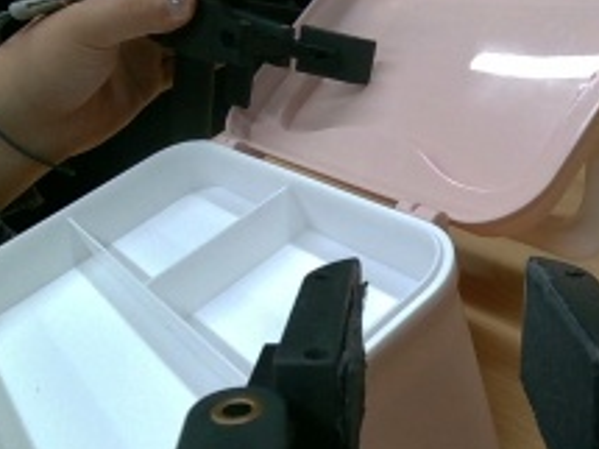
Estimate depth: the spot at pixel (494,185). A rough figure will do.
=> 0.25 meters
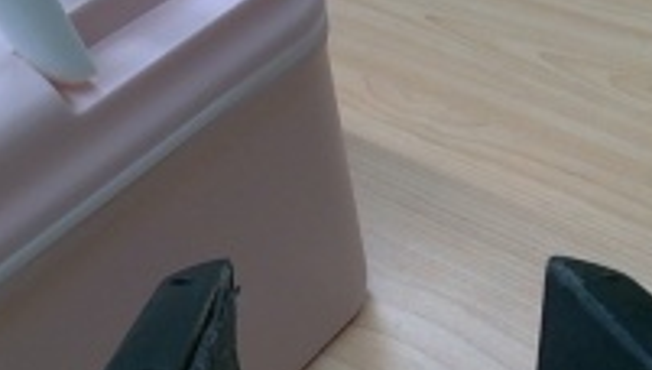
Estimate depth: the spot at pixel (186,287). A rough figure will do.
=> 0.09 meters
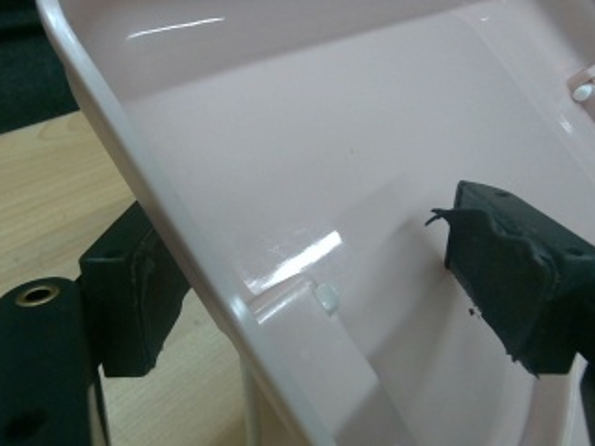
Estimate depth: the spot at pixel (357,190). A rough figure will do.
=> 0.11 meters
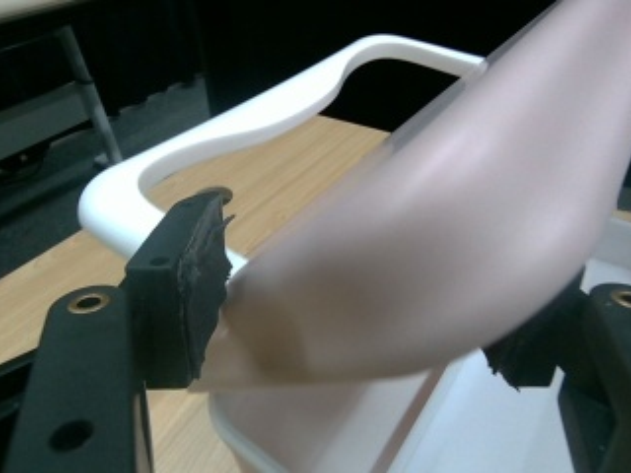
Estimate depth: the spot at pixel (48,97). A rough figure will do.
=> 1.57 meters
